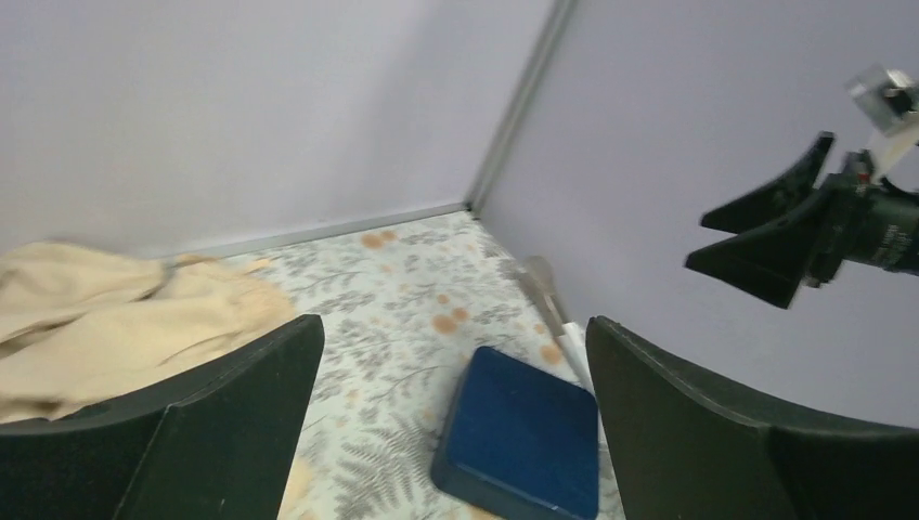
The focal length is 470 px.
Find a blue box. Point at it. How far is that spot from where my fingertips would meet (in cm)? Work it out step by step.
Where the fingertips would meet: at (455, 323), depth ≈ 14.9 cm
Blue box: at (515, 465), depth ≈ 50.9 cm
Forward = object depth - fingertip depth = 50.9 - 14.9 = 36.0 cm
Right of the fingertips ≈ 6.1 cm
Down from the fingertips ≈ 20.1 cm
Distance = √(forward² + right² + down²) = √(36.0² + 6.1² + 20.1²) = 41.7 cm
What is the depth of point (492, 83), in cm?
82.4
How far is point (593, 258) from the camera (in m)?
0.869
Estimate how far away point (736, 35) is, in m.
0.638
